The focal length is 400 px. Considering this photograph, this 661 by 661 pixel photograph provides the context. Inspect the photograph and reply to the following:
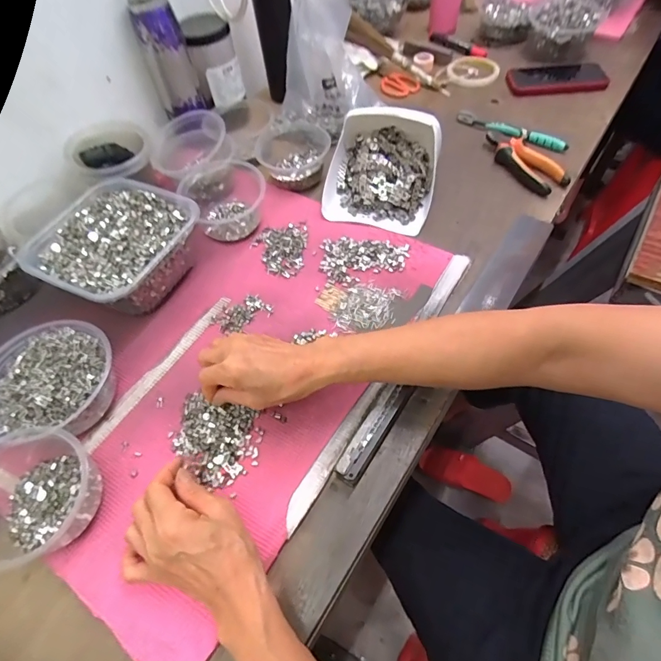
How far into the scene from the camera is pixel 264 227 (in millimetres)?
576

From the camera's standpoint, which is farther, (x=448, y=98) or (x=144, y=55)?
(x=448, y=98)

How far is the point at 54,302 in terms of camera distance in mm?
530

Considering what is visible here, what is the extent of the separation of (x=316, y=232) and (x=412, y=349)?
0.28m

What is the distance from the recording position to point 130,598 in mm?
338

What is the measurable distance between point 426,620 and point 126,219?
617 millimetres

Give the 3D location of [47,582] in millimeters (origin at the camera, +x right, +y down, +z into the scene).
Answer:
(-259, 231, 363)

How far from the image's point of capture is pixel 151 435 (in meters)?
0.42

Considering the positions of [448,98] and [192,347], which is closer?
[192,347]

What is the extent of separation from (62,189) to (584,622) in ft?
2.70

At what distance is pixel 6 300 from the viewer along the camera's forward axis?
0.51 m

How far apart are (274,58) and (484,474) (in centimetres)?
100.9

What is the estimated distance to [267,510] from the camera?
1.220 feet

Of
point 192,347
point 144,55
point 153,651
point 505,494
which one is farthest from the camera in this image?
point 505,494

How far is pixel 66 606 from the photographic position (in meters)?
0.35

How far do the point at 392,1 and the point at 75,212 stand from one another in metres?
0.75

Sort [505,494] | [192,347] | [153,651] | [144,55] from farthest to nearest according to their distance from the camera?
[505,494]
[144,55]
[192,347]
[153,651]

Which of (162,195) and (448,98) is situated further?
(448,98)

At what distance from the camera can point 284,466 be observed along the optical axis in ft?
1.29

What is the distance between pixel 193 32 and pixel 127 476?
0.70 m

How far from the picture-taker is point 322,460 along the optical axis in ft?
1.29

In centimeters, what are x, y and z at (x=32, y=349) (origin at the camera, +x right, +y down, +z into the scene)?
(-31.0, 2.1, 42.0)

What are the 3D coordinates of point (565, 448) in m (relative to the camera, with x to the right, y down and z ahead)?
(0.346, 0.174, 0.582)
